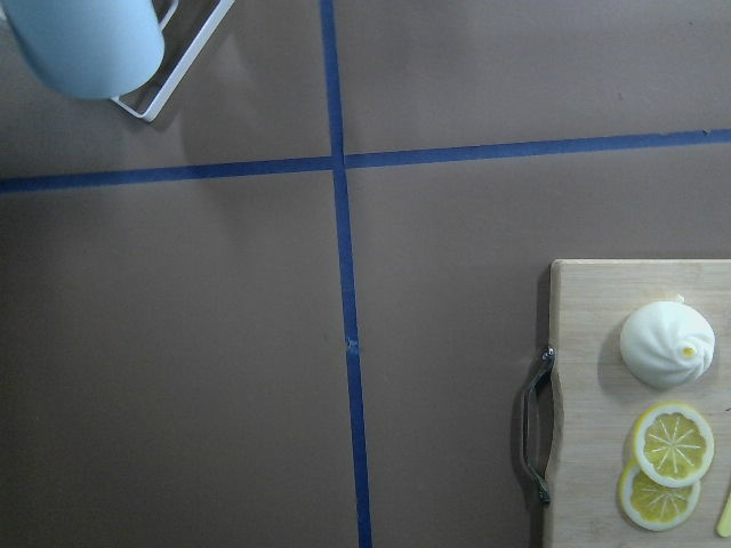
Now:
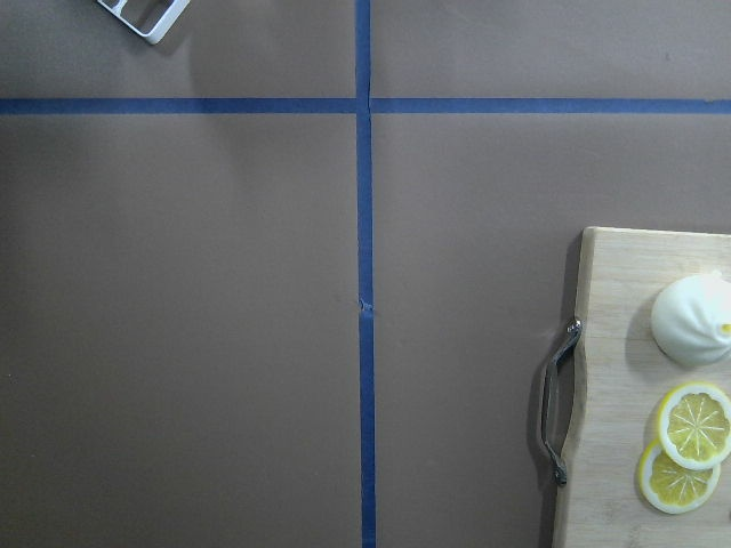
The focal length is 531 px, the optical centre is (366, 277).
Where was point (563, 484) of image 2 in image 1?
[547, 504]
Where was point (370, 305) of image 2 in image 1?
[356, 342]
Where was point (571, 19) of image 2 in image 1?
[526, 70]
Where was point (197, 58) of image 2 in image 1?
[188, 131]
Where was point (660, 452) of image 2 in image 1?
[639, 471]
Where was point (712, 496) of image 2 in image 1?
[693, 512]
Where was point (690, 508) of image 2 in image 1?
[672, 525]
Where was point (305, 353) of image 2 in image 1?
[298, 390]
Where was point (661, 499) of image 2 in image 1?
[643, 516]
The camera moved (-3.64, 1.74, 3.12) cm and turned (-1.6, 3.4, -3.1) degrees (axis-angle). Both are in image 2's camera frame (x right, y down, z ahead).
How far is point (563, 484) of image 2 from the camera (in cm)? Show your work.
Match in image 1: (547, 504)
Lens distortion: small
With the camera's turn undone = (547, 504) rotated by (1.6, -3.4, 3.1) degrees = (499, 491)
Disparity in x = 499 - 563 = -64 px
Pixels from centre = 499 - 366 = 133 px
Depth = (focal length * move right - pixels from centre * move ahead) / disparity = (531 * (-3.64) - 133 * 3.12) / (-64) = (-1932.84 - 414.96) / (-64) = -2347.8 / (-64) = 36.7 cm
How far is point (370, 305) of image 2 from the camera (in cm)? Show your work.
Match in image 1: (356, 342)
Lens distortion: small
With the camera's turn undone = (356, 342) rotated by (1.6, -3.4, 3.1) degrees = (321, 326)
Disparity in x = 321 - 370 = -49 px
Pixels from centre = 321 - 366 = -45 px
Depth = (focal length * move right - pixels from centre * move ahead) / disparity = (531 * (-3.64) - (-45) * 3.12) / (-49) = (-1932.84 - (-140.4)) / (-49) = -1792.44 / (-49) = 36.6 cm
